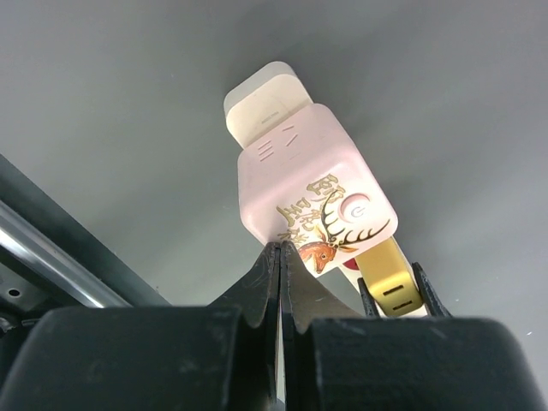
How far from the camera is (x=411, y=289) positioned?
0.670ft

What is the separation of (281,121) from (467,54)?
13.0 centimetres

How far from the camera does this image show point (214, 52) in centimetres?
18.0

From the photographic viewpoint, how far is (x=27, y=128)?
0.608ft

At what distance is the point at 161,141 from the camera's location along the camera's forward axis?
20.1 cm

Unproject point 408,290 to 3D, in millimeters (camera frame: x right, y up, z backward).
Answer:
(80, -52, -204)

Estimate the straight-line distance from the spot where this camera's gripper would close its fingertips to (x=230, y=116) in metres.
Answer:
0.073

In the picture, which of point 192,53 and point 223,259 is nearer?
point 192,53

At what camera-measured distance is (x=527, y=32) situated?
0.661ft

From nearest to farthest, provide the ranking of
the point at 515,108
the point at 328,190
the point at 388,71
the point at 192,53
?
1. the point at 328,190
2. the point at 192,53
3. the point at 388,71
4. the point at 515,108

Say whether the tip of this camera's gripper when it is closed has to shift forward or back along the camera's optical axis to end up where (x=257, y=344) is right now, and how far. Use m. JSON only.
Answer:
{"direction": "back", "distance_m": 0.103}

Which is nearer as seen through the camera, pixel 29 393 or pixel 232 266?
pixel 29 393

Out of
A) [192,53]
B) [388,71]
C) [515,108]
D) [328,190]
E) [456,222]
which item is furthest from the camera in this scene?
[456,222]

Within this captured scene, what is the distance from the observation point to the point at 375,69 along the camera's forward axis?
19.9 cm

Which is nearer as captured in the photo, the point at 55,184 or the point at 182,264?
the point at 55,184

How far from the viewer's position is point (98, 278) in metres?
0.259

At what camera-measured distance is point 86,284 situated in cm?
25.1

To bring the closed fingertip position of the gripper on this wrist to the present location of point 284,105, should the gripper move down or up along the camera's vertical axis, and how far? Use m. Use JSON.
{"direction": "up", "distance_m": 0.069}

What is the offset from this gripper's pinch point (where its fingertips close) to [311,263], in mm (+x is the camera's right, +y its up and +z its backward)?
(14, -7, -2)

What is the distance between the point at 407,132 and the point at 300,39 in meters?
0.095

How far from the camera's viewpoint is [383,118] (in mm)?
216

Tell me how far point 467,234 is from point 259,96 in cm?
22.7

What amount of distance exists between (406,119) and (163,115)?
0.153 m

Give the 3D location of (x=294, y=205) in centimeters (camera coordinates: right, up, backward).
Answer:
(0.6, 0.0, -13.6)

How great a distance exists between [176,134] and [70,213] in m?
0.090

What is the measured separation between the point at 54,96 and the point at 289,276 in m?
0.168

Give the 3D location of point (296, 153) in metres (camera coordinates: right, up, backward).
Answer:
(0.008, 0.022, -0.140)
